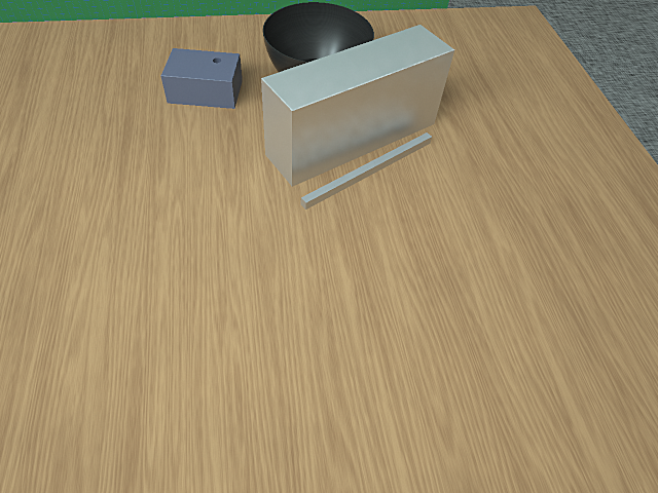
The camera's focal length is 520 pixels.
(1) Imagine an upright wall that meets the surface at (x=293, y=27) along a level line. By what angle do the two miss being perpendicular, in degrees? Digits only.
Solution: 70
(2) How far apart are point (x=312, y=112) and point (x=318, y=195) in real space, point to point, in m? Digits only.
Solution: 0.083
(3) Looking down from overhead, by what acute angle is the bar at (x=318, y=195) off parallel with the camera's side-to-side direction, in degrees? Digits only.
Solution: 38
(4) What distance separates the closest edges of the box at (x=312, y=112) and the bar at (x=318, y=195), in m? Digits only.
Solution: 0.014
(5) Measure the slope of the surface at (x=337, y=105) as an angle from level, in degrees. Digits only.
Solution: 90
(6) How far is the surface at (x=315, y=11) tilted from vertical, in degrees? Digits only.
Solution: 10
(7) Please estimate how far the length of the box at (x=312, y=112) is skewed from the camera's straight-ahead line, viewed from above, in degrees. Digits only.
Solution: 52
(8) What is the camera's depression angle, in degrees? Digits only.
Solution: 53
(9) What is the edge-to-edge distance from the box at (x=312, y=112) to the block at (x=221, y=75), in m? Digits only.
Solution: 0.086
